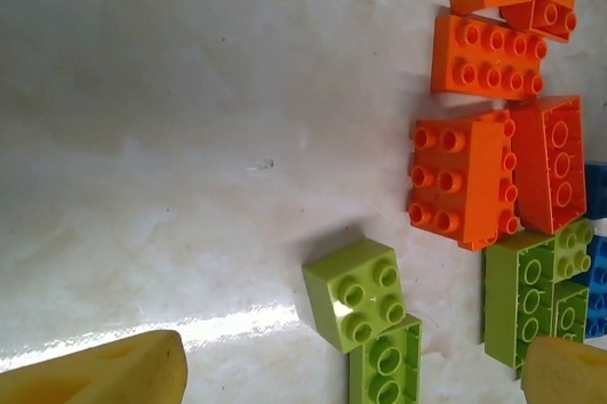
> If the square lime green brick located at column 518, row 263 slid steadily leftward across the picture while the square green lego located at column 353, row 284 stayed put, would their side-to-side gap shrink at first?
yes
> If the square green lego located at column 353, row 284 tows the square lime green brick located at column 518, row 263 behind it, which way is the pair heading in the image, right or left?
left
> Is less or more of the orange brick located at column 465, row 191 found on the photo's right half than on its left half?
more
